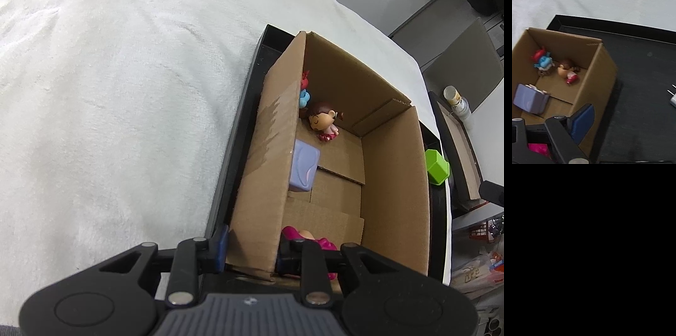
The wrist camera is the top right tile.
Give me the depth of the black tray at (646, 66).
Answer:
34.1 centimeters.
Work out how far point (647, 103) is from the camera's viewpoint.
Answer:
31.5 centimeters.
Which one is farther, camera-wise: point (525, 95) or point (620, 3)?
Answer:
Point (620, 3).
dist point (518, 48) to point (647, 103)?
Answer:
24.0 centimeters.
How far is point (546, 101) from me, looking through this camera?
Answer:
34.6 centimeters.
